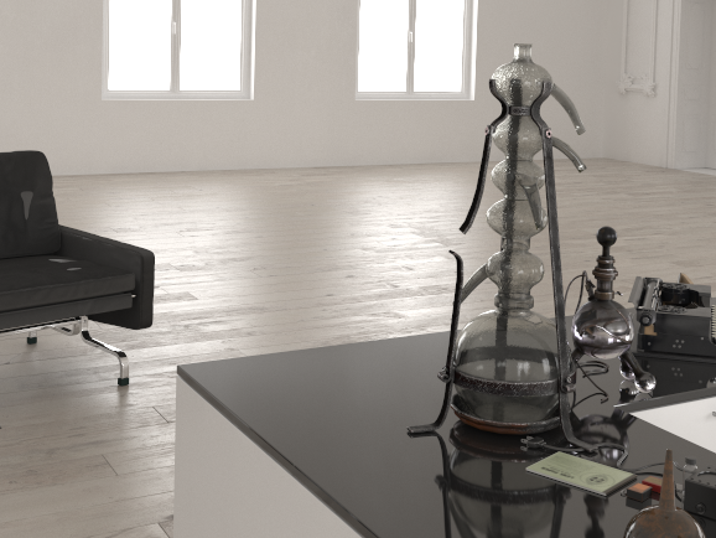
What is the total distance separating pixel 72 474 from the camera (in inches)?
160

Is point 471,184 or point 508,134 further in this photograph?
point 471,184

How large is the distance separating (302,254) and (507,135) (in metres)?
6.25

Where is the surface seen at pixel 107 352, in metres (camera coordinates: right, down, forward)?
(-1.21, 0.39, 5.52)

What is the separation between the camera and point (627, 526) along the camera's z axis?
1.48 meters

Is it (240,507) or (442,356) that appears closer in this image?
(240,507)

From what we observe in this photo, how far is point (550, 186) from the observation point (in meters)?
1.80

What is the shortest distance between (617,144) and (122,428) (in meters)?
11.9

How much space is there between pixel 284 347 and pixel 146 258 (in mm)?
1002

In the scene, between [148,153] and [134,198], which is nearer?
[134,198]

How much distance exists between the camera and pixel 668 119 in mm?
14222

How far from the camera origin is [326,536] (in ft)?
5.42

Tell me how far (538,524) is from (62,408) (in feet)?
11.5

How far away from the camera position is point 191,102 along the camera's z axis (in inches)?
499

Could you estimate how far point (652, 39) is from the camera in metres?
14.3

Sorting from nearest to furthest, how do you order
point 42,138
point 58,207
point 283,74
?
point 58,207 < point 42,138 < point 283,74

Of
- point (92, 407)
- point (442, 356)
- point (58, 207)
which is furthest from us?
point (58, 207)

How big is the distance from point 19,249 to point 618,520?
421 centimetres

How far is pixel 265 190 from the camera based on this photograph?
11.3m

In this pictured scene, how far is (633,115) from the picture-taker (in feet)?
48.8

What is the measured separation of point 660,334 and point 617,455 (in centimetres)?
61

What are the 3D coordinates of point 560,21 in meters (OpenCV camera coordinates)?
(2.81, -3.41, 14.81)

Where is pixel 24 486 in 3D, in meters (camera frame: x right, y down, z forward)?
(-1.12, 0.72, 3.95)
